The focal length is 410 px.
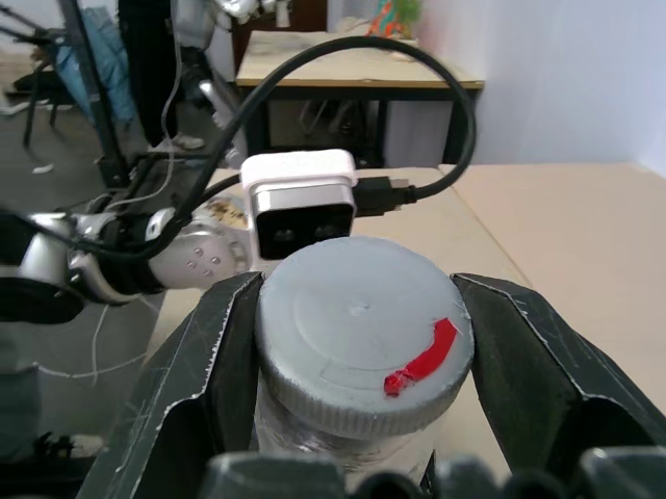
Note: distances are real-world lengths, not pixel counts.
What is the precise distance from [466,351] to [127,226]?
25.6 cm

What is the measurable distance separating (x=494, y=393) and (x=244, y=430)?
48mm

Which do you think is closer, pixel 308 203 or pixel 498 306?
pixel 498 306

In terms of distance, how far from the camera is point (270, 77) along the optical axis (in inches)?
6.71

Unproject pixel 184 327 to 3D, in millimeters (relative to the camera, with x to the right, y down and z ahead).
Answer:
(-25, 14, 71)

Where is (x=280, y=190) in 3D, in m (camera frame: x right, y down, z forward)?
(-0.019, -0.023, 0.164)

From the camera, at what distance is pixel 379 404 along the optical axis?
7.2cm

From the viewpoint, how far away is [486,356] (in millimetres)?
82

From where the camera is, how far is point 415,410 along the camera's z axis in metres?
0.07

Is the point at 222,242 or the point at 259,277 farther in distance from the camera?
the point at 222,242

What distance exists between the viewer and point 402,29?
1.49 m

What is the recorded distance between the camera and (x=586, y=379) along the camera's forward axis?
0.06 meters

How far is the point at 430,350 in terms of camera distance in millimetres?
80

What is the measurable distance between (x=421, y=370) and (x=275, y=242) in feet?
0.35

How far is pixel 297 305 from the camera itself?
8.7 centimetres

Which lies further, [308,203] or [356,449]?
[308,203]

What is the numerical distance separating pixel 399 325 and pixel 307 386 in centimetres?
2.2
